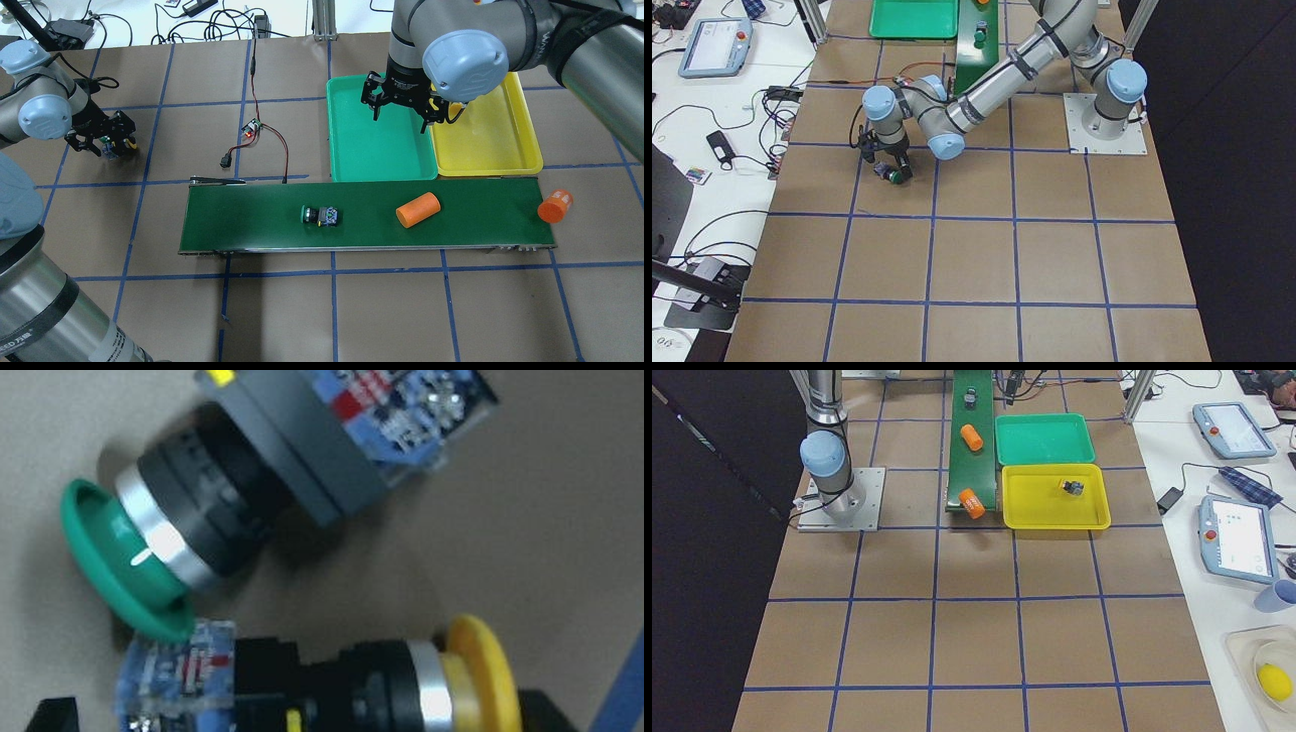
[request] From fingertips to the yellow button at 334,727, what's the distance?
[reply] My estimate: 3.0 centimeters.
